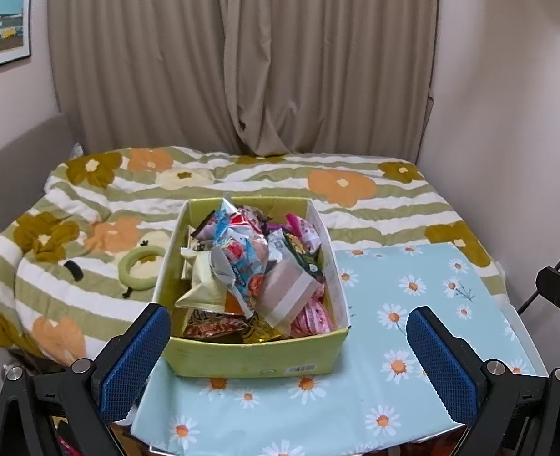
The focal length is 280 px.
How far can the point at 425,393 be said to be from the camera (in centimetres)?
35.0

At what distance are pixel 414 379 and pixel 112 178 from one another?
54.92 inches

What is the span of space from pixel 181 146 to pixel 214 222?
3.730 feet

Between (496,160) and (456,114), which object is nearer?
(496,160)

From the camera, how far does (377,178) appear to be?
51.58 inches

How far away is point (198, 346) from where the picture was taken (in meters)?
0.32

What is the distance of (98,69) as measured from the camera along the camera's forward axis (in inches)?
43.99

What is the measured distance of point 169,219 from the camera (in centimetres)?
107.9

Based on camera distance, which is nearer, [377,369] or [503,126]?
[377,369]

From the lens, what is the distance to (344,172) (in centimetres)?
131.3

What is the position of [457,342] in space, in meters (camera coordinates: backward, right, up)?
(-0.082, 0.065, -0.043)

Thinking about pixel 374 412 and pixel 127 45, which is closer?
pixel 374 412

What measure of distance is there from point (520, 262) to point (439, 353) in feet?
3.69

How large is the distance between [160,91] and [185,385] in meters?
1.37

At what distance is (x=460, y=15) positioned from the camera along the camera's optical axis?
845mm

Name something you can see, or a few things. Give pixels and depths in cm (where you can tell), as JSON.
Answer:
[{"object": "light blue daisy cloth", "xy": [404, 313]}, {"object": "green ring toy", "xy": [140, 263]}, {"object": "yellow-green box", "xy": [254, 359], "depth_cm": 34.1}, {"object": "striped flower blanket", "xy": [245, 176], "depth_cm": 130.3}]

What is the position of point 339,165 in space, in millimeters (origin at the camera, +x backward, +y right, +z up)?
(-1434, 311, 330)

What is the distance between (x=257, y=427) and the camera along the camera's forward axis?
332 mm
